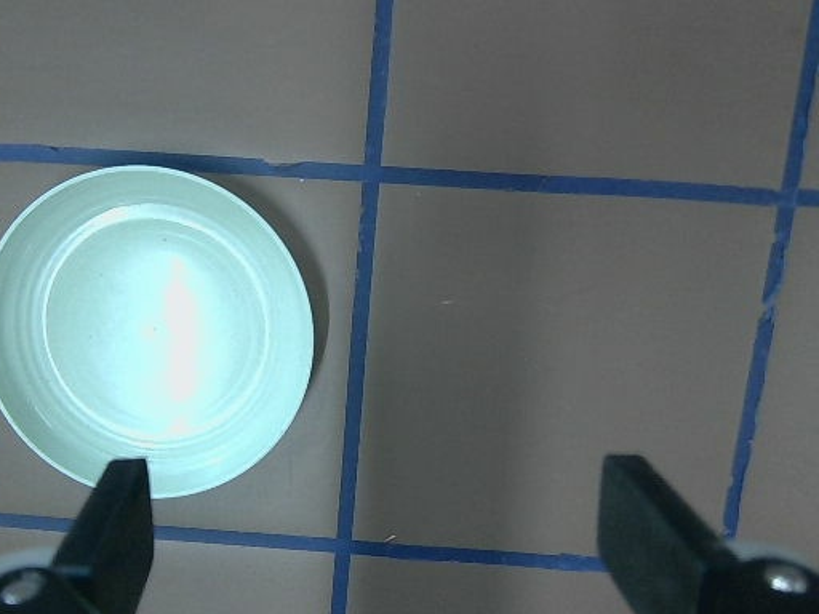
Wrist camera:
Question: From the fingertips, how far forward (along the gripper axis) is the pale mint plate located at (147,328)? (Unit: inches)
Answer: Roughly 11.3in

Question: The gripper needs to line up with the pale mint plate; what side-to-side move does that take? (Unit: inches)
Answer: 4.8in to the left

